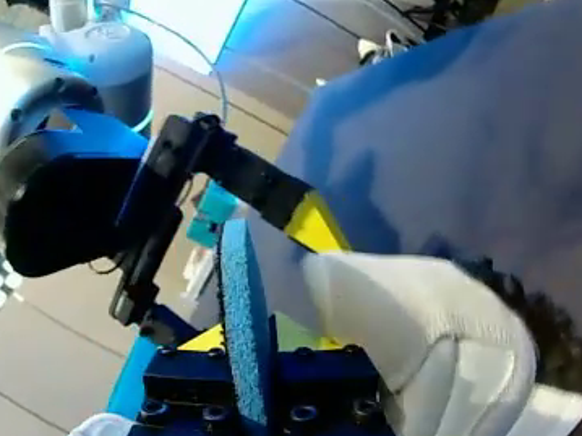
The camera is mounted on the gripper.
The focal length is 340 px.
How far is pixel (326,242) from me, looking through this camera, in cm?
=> 14.6 cm
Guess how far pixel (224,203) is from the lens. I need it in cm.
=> 167.2 cm
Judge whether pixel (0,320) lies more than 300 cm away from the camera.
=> No
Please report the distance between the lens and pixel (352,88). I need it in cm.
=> 60.1 cm
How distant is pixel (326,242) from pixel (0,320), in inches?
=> 105.6 in
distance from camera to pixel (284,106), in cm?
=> 212.2 cm
